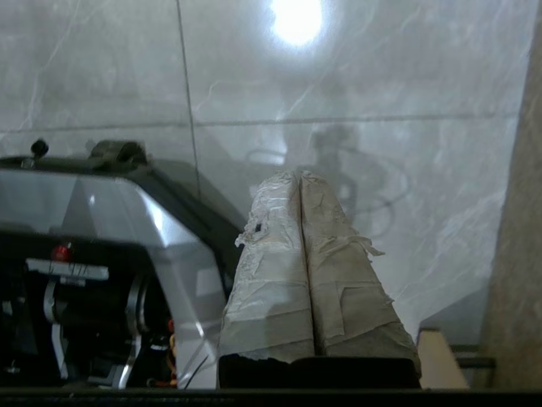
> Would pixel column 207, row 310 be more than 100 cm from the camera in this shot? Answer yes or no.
no
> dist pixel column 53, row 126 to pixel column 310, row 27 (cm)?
Around 52.2 cm.
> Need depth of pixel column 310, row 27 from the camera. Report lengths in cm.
Estimated at 60.3 cm.
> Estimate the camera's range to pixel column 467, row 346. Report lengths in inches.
Estimated at 31.1 in.
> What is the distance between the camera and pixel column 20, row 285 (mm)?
Around 584 mm.
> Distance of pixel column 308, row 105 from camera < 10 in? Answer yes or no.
no
